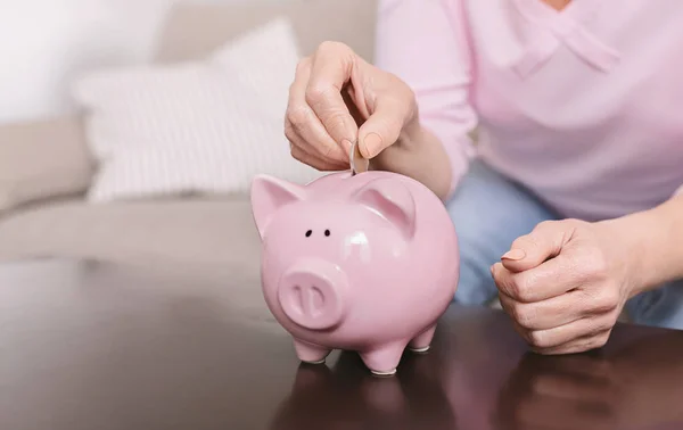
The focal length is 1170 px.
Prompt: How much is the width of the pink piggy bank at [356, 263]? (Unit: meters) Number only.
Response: 0.16

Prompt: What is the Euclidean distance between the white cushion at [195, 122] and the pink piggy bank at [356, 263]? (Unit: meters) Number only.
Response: 1.29

